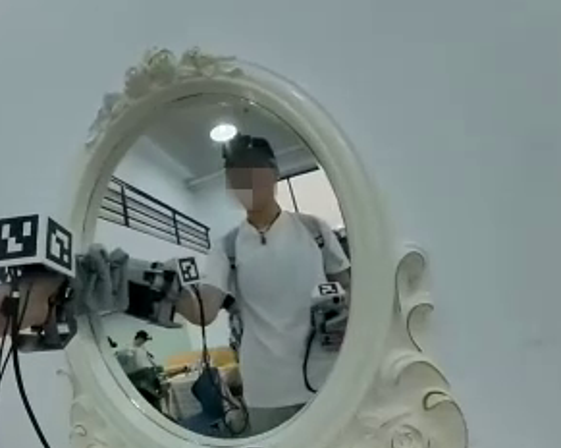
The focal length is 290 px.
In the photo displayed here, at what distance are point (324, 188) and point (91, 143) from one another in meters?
0.41

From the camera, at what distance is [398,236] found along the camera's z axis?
357mm

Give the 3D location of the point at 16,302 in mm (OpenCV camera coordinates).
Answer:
(-269, 62, 223)

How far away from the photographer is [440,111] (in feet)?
1.29

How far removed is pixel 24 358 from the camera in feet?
1.37

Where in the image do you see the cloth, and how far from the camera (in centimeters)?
(99,275), 41.0 centimeters

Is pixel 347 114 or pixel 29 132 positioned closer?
pixel 347 114

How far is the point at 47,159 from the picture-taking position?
509mm

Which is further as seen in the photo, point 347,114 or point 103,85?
point 103,85

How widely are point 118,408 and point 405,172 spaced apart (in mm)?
551

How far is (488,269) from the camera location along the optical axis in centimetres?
33.3

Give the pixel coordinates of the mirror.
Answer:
[211,271]

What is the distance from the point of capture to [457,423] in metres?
0.28

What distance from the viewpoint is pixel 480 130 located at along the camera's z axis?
37.9 cm

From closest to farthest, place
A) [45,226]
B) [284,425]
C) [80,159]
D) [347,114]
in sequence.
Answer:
1. [45,226]
2. [284,425]
3. [347,114]
4. [80,159]

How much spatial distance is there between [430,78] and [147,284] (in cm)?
54.1

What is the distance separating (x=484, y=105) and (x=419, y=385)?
39.3 centimetres

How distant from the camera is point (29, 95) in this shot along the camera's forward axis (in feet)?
1.92

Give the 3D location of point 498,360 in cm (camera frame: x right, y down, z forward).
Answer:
(28.2, 15.1, 30.1)
